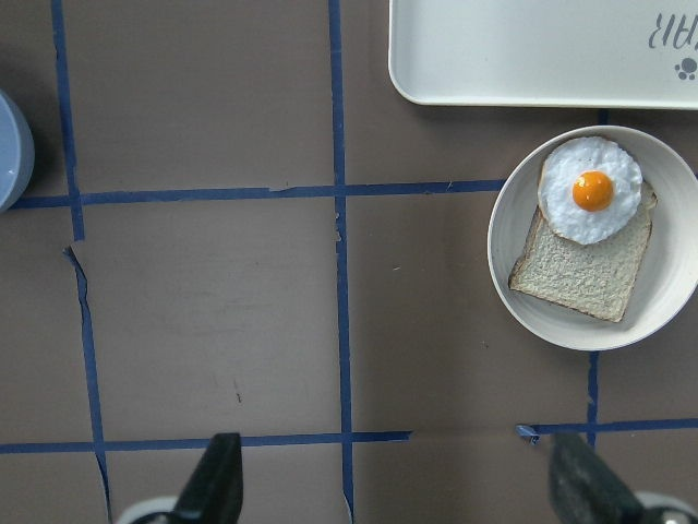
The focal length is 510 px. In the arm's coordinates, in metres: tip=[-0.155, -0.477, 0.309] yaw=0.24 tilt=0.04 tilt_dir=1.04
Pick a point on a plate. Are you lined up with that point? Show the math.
Plate: at (668, 275)
Going straight down, the gripper lands at: (359, 296)
Error right in the image ~ 0.287 m
Error up in the image ~ 0.014 m
Image right, in the arm's axes = (cos(yaw), sin(yaw)) = (cos(0.24), sin(0.24)) = (0.971, 0.238)
Image up, in the arm's axes = (-sin(yaw), cos(yaw)) = (-0.238, 0.971)
Move = error right * image right + error up * image up = 0.287 * (0.971, 0.238) + 0.014 * (-0.238, 0.971) = (0.275, 0.082) m
New position = tip + move = (-0.155, -0.477) + (0.275, 0.082) = (0.120, -0.395) m
Length of the move = sqrt(0.275**2 + 0.082**2) = 0.287 m
Lined up (within 0.02 m)? 0.287 >= 0.02, so no
